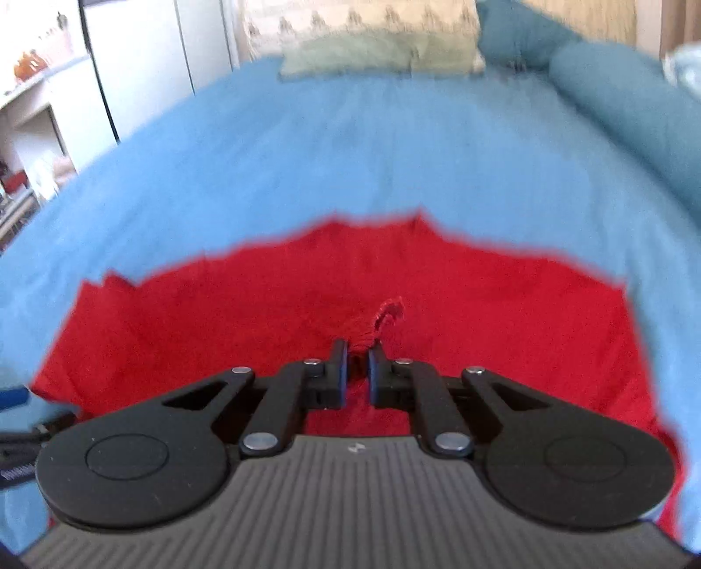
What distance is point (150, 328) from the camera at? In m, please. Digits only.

0.244

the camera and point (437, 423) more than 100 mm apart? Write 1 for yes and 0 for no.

0

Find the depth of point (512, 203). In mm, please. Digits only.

384

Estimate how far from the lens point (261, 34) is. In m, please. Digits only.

1.050

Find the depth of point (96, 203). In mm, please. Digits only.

436

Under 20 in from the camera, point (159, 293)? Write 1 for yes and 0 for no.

1

